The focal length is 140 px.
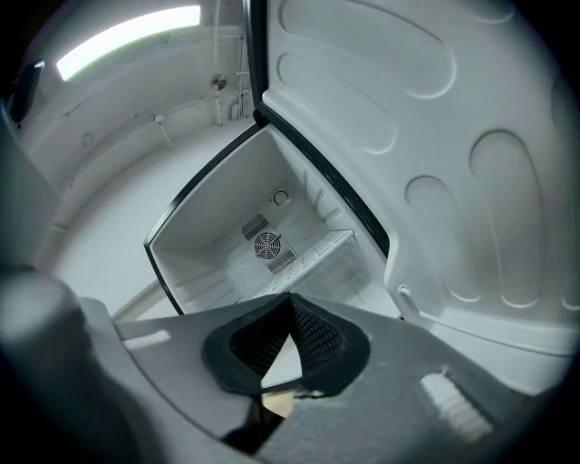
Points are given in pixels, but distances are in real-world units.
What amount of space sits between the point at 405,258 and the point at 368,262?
0.159m

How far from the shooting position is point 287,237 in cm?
40.7

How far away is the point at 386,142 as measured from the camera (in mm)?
79

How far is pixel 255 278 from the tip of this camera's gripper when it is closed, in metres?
0.342

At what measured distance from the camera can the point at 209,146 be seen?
4.603 ft

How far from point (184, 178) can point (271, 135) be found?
62.35 inches

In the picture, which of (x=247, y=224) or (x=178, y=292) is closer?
(x=178, y=292)

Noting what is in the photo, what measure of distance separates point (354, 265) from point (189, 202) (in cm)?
41.0

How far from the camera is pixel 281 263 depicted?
40.9 centimetres

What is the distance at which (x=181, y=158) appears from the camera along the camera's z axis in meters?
1.283

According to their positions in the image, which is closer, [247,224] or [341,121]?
[341,121]

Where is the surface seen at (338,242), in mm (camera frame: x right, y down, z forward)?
(78, 21, 217)

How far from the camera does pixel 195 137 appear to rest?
139.7 centimetres

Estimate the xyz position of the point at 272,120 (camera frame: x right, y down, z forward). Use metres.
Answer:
(-0.027, -0.155, 0.165)

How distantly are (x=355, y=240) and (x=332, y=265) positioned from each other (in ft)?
0.487

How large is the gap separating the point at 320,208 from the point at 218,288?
0.351m

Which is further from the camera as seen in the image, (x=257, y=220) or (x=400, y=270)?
(x=257, y=220)

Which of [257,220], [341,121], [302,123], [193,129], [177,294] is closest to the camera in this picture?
[341,121]

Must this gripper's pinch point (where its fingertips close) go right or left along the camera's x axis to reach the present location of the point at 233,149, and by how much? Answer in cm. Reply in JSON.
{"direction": "left", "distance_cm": 9.4}

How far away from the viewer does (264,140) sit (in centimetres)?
22.2

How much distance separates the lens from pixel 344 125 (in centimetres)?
9.7

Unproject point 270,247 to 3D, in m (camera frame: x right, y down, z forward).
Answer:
(-0.062, 0.055, 0.410)

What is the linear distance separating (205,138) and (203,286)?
1964 mm

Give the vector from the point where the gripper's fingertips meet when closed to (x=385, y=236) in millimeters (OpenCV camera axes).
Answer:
(110, -46, 25)

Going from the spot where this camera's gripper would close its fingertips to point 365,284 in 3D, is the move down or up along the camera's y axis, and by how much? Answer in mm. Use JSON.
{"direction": "down", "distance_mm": 88}

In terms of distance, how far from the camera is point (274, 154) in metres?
0.270

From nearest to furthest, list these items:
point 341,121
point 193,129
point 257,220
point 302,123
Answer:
point 341,121, point 302,123, point 257,220, point 193,129
